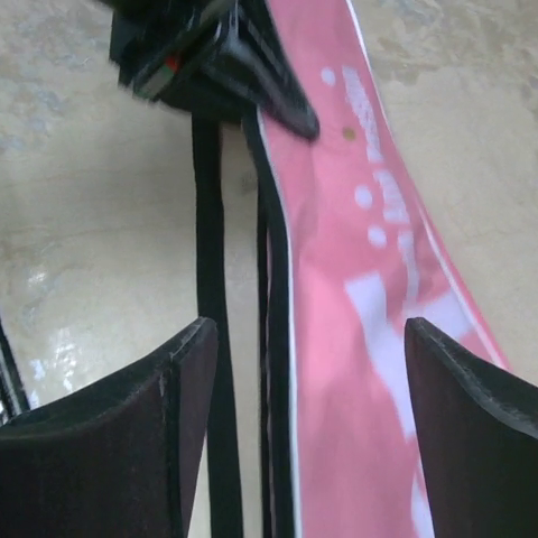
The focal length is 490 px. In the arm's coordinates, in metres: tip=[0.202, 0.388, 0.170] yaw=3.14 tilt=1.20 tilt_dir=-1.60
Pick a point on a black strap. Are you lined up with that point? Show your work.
Black strap: pixel (210, 185)
Spot straight below the gripper: (292, 379)
Offset right in the image ≈ -0.059 m
Offset up in the image ≈ 0.130 m
Image right, in the arm's axes = (cos(yaw), sin(yaw)) = (cos(3.14), sin(3.14)) = (-1.000, 0.002)
Image up, in the arm's axes = (-sin(yaw), cos(yaw)) = (-0.002, -1.000)
Move = offset right × image right + offset up × image up = -0.059 × (-1.000, 0.002) + 0.130 × (-0.002, -1.000) = (0.059, -0.130) m
New position = tip + move = (0.202, 0.388) + (0.059, -0.130) = (0.261, 0.258) m
Distance to move = √(0.059² + (-0.130)²) = 0.143 m
Lined up (within 0.02 m)? 0.143 ≥ 0.02, so no
